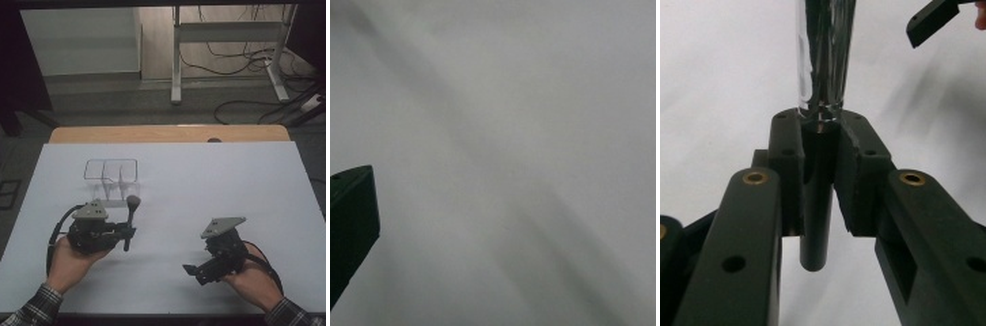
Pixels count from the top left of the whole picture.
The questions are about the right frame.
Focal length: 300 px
What's the camera's distance to the shiny metal collar at column 825, row 54?
a) 0.091 m
b) 0.164 m
a
Figure out the depth difference between point column 855, row 249 and the closer point column 785, row 130
a) 0.138 m
b) 0.088 m
c) 0.217 m
b
Looking at this photo, is the black handle at column 815, row 223 or point column 969, row 120 farther from where the picture was taken?
a) point column 969, row 120
b) the black handle at column 815, row 223
a
What's the 3D distance point column 969, row 120 to the shiny metal collar at column 825, row 54?
a) 0.235 m
b) 0.144 m
c) 0.054 m
d) 0.088 m
a
